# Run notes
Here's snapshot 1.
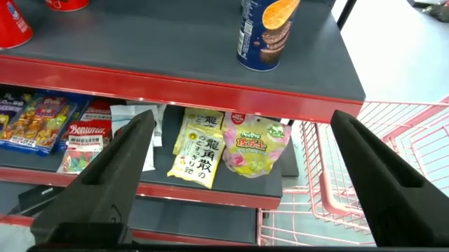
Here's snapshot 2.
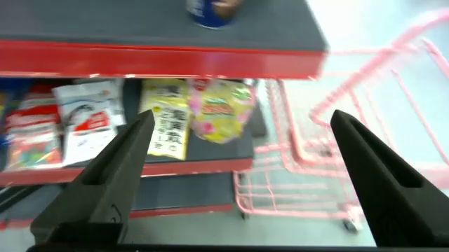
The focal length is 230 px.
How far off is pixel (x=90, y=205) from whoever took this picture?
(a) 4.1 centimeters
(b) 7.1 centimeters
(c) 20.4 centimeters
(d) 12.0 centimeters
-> (b)
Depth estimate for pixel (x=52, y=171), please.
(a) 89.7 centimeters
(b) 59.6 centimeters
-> (b)
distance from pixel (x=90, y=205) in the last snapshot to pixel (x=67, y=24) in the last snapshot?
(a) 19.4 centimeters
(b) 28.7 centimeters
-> (b)
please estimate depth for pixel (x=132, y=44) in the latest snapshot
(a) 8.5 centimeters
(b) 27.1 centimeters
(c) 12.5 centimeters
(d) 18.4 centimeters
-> (b)
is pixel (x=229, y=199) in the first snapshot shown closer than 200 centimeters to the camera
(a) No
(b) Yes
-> (b)
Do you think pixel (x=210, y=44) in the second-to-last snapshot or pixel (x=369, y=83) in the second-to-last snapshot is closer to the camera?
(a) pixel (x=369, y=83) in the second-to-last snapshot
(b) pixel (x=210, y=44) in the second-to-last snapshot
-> (b)
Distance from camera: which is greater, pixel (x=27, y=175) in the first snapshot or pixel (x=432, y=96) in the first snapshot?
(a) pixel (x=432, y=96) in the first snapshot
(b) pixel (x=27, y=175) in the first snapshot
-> (a)
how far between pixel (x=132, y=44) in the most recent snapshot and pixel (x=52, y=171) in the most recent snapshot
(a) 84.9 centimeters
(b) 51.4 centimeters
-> (b)
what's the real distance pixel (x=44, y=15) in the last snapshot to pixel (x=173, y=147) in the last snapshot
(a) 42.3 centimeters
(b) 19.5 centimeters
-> (a)
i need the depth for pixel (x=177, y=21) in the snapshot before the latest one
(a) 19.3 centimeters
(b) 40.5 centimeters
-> (b)
